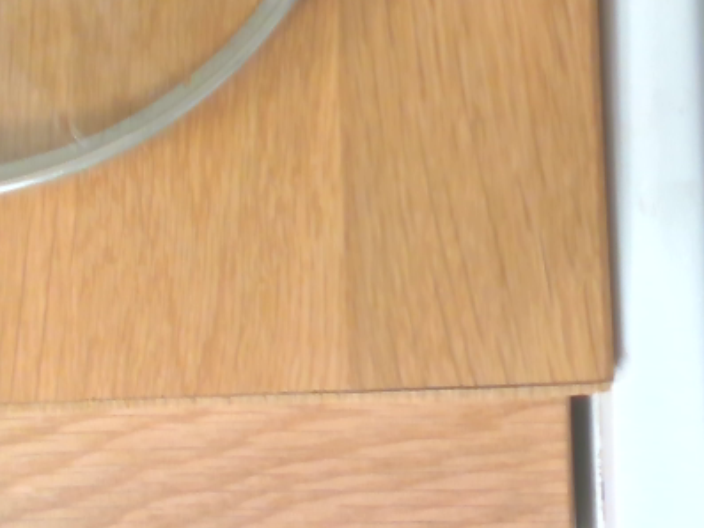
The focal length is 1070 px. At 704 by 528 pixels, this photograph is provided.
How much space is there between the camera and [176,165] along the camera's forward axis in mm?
218

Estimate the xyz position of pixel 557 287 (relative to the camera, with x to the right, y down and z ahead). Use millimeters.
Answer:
(40, 5, 209)

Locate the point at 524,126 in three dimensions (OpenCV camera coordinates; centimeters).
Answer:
(3.4, -2.7, 21.1)

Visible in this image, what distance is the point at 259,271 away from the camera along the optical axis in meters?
0.215

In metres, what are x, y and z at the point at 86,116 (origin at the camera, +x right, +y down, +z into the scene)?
(-0.054, -0.030, 0.220)

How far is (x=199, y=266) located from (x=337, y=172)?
33 mm

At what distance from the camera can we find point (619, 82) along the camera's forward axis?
0.212 metres

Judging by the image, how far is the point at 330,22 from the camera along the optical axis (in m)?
0.215

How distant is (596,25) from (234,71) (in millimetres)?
73

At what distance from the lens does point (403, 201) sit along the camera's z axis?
213 mm

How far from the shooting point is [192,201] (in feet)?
0.713

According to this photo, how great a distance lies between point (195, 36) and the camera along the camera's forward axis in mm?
218

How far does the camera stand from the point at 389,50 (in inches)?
8.49

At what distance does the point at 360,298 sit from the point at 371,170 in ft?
0.084

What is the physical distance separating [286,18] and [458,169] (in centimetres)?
4.6

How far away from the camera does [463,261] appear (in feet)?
0.692

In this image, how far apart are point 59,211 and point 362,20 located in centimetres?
7.2
